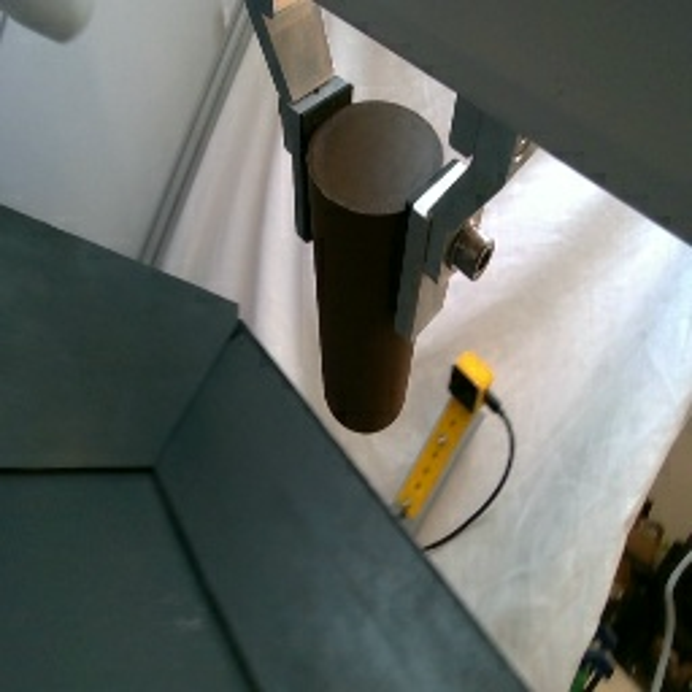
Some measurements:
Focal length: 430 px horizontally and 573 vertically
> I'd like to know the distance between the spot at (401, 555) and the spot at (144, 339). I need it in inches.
15.3 in
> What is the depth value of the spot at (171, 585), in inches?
17.9 in
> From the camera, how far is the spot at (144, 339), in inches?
22.2 in
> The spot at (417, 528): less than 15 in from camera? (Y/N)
N
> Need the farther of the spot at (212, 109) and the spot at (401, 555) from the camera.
the spot at (212, 109)
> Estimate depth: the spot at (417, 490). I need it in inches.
22.0 in
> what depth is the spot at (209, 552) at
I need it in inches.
19.4 in
